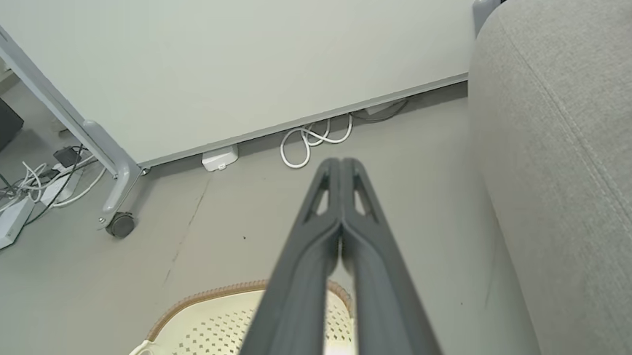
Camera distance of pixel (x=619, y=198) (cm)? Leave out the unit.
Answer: 20.0
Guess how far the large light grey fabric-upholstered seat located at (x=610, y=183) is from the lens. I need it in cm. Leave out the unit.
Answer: 20.8
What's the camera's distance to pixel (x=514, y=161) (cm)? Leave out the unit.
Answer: 32.2
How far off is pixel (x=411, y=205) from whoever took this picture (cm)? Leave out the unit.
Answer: 67.7
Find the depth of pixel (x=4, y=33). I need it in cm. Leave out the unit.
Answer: 76.4
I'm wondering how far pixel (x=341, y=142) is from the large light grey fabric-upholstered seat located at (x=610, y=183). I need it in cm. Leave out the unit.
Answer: 69.4
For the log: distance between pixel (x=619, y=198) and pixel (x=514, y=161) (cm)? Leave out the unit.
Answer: 12.5
